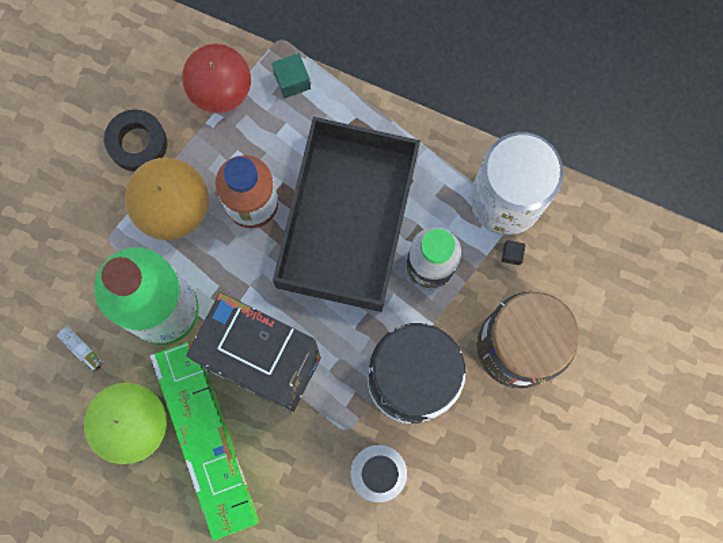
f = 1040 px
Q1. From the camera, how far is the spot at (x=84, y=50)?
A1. ~106.8 centimeters

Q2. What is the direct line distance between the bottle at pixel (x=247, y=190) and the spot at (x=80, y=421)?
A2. ~28.0 centimeters

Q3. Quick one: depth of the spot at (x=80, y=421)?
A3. ~100.1 centimeters

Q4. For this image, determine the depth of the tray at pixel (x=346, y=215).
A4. ~103.5 centimeters

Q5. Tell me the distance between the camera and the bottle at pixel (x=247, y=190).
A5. ~94.1 centimeters

